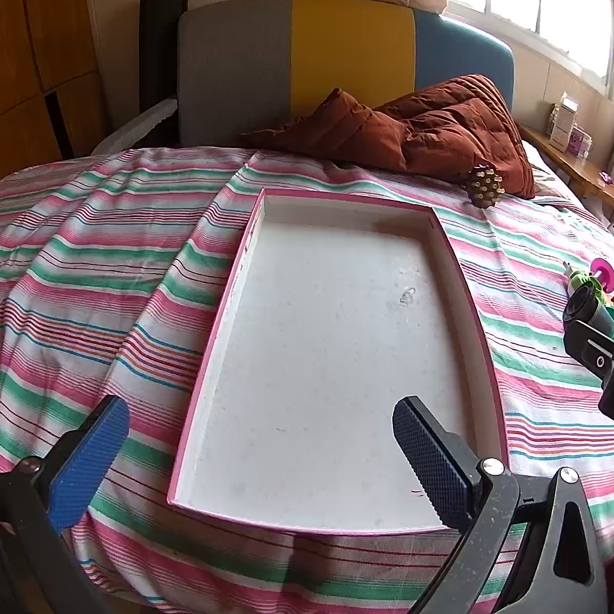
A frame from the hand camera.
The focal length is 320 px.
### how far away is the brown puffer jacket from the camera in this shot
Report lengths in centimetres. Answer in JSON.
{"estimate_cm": 39.4}

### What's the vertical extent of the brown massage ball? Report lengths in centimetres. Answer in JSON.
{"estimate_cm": 4.7}

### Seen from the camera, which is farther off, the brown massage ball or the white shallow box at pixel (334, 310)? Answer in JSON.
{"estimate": "brown massage ball"}

